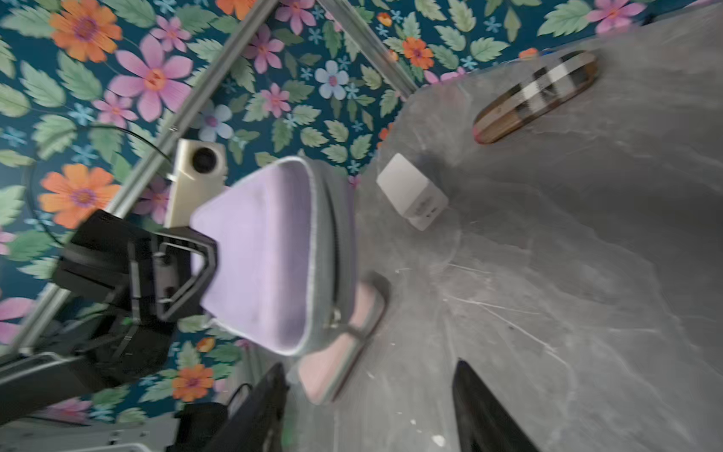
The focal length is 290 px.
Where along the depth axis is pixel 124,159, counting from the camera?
57.1 centimeters.
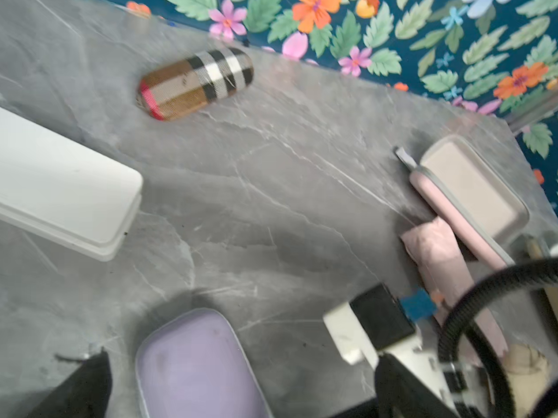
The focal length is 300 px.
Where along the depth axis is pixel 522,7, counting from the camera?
52.0 centimeters.
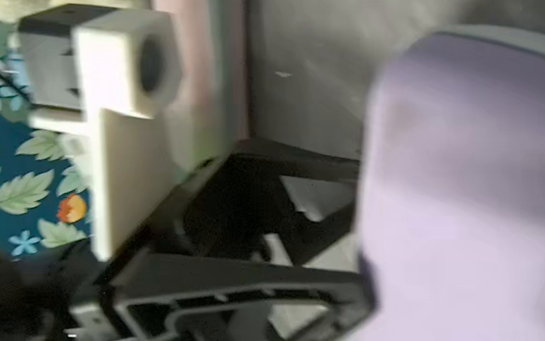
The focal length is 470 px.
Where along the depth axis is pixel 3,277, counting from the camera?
21.9 centimeters.
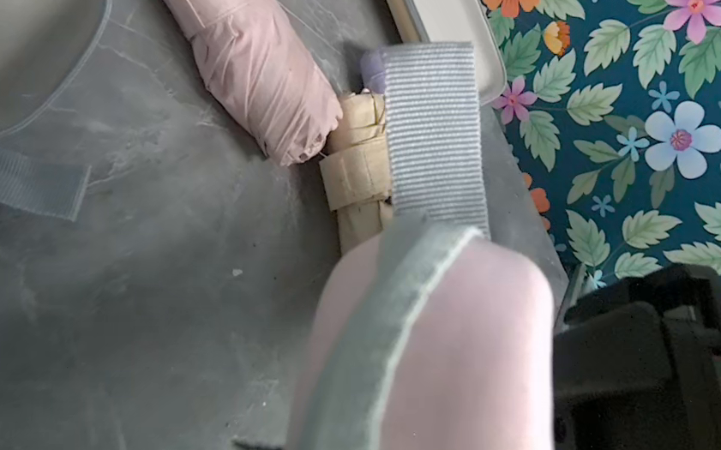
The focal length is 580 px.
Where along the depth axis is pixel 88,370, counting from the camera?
24.4 centimeters.
